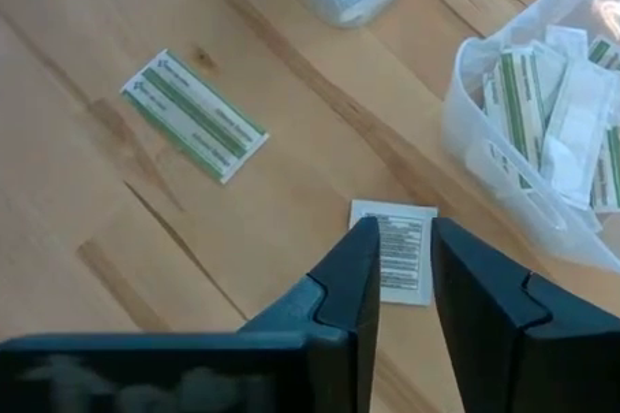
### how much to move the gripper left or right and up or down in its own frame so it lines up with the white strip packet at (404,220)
Right: 8 millimetres; down: 67 millimetres.

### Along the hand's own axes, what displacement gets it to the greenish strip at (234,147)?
Left: 94 millimetres; down: 28 millimetres; forward: 158 millimetres.

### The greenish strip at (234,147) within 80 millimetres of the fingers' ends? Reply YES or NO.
NO.

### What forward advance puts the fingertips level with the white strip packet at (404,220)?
139 millimetres.

